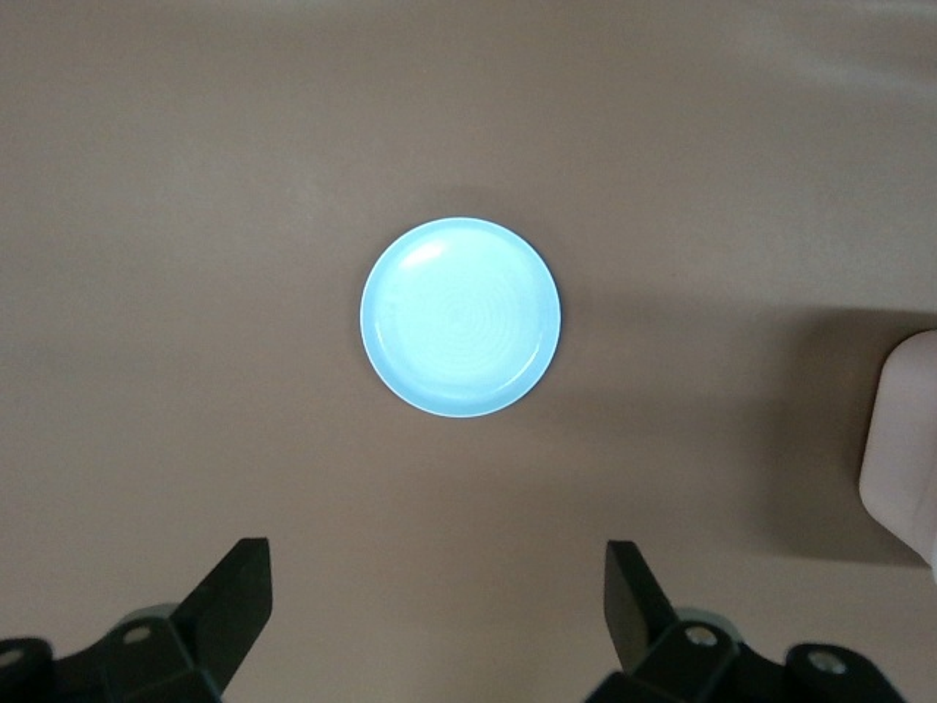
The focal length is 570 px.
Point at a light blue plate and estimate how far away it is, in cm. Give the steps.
Position in the image: (460, 317)
Endpoints: (370, 272), (549, 362)
Size in the image = sqrt((549 - 370)**2 + (362 - 272)**2) = 200 px
Actual size ~ 18.6 cm
Depth = focal length * actual size / size in the image = 570 * 18.6 / 200 = 53.0 cm
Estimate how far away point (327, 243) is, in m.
0.54
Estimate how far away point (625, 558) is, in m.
0.14
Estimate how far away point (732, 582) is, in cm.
58.3
